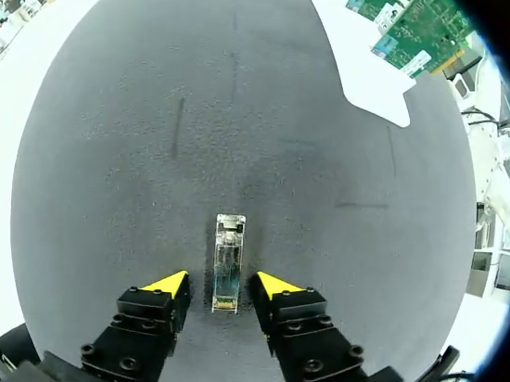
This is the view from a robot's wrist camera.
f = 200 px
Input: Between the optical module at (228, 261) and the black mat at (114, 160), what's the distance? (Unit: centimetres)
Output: 9.4 cm
